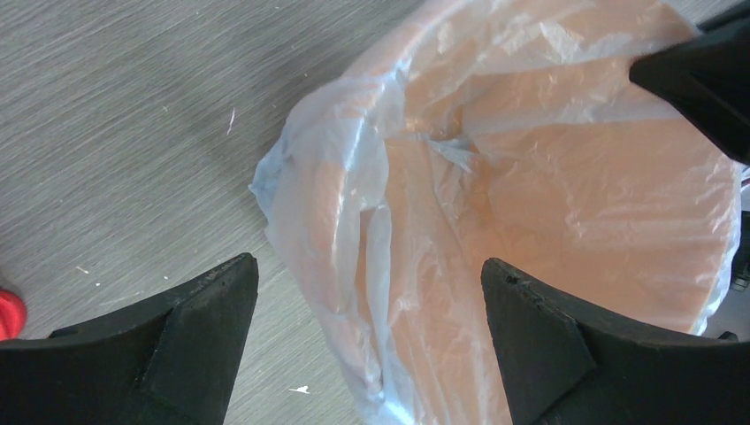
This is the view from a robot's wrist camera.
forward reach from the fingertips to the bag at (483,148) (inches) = 7.5
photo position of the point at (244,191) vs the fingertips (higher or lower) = higher
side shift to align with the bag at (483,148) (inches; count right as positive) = 4.0
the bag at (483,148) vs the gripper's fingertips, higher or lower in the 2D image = higher
